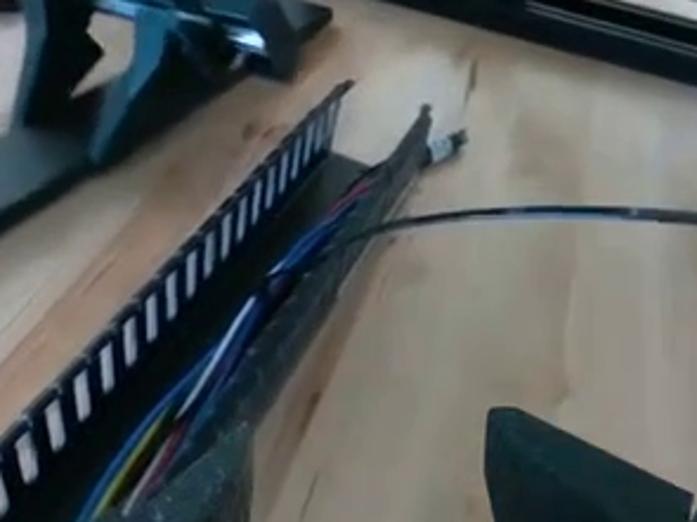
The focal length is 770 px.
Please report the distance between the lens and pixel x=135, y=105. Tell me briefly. Around 385 millimetres.
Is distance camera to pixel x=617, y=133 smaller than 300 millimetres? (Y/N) N.
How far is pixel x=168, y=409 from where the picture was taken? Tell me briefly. 280 millimetres from the camera.
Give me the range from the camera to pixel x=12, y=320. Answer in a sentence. I'd estimate 303 millimetres.
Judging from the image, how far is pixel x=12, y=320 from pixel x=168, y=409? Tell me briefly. Roughly 80 millimetres in a straight line.
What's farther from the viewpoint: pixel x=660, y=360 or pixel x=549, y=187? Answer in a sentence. Pixel x=549, y=187 lies farther out.
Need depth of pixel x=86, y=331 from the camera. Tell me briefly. Around 306 millimetres.
